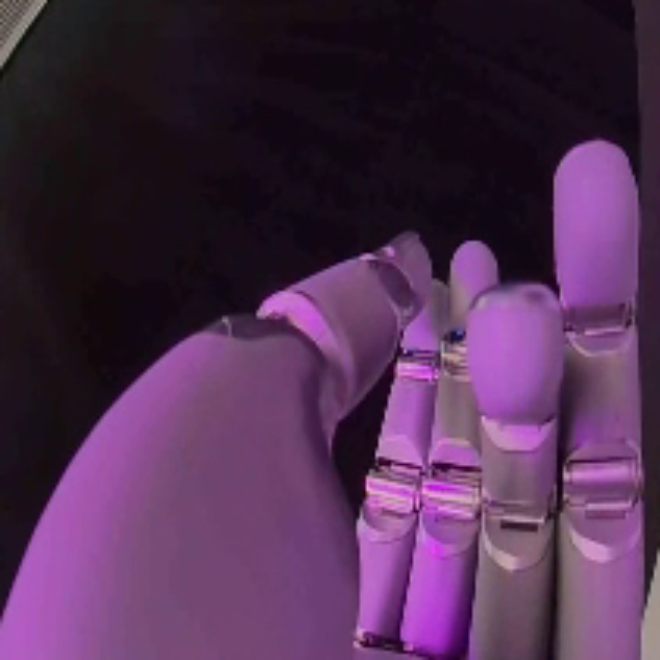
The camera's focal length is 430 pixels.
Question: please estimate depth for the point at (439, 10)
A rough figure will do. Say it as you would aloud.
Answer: Eighty centimetres.

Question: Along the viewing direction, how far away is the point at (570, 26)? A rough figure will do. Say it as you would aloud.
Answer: Seventy-five centimetres.

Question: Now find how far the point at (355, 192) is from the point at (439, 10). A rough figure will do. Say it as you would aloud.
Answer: Forty centimetres.

